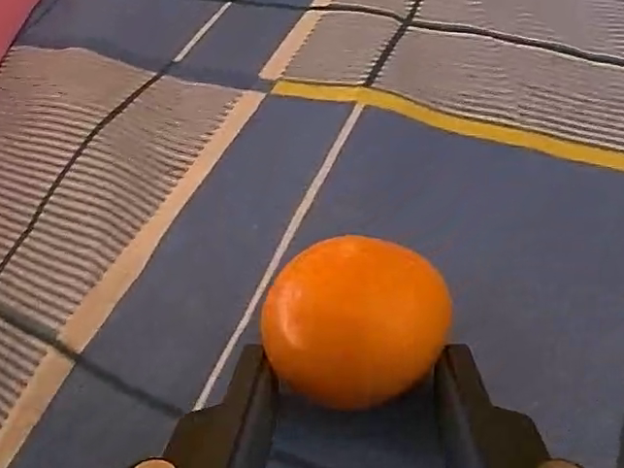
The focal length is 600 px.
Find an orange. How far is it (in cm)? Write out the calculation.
Location: (358, 315)
Endpoints: (268, 294), (439, 351)
Span in the image = √((439 - 268)² + (351 - 294)²) = 180 px
True span ≈ 3.4 cm
Depth = focal length · true span / span in the image = 600 · 3.4 / 180 = 11.3 cm
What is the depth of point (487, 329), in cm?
13.5
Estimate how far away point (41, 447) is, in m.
0.120
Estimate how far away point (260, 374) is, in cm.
10.8
